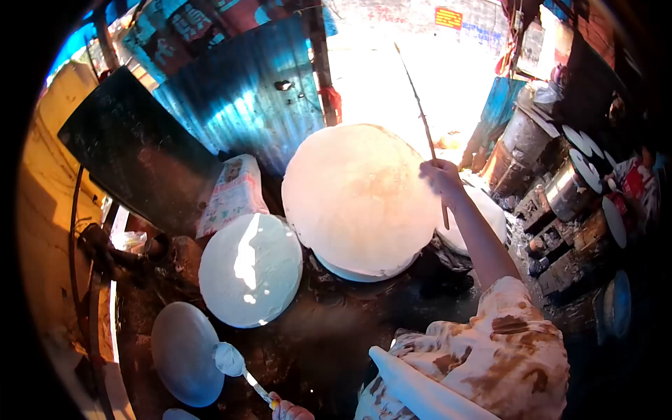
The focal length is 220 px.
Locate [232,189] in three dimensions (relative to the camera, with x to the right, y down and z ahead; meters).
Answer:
(-0.561, -0.137, 0.960)

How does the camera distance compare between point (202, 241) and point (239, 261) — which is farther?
point (202, 241)

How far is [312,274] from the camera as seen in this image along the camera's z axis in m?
0.730

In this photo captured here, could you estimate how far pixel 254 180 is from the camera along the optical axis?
1059 millimetres

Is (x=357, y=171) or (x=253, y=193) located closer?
(x=357, y=171)

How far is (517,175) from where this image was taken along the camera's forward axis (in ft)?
4.390

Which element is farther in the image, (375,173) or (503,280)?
(375,173)

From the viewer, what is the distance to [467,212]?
36.7 cm

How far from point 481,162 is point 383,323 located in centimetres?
167.3

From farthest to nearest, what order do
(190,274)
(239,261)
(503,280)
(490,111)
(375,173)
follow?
1. (490,111)
2. (190,274)
3. (239,261)
4. (375,173)
5. (503,280)

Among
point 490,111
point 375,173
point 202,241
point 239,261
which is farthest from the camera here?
point 490,111

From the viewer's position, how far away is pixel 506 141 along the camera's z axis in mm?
1207

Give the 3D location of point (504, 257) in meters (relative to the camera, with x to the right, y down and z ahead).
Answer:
(0.301, 0.076, 0.317)

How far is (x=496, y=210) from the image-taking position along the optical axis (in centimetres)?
78.0

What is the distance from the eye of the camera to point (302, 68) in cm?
77.6

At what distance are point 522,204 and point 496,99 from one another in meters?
0.869

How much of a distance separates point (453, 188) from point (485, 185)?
1691 millimetres

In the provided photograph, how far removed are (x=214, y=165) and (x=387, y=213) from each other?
0.951 m

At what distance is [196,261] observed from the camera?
2.549 ft

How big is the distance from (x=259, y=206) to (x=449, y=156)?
2.117m

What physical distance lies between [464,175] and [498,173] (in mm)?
372

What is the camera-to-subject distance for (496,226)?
2.413 feet

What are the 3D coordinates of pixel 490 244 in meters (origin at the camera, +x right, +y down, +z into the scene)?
(0.273, 0.052, 0.333)
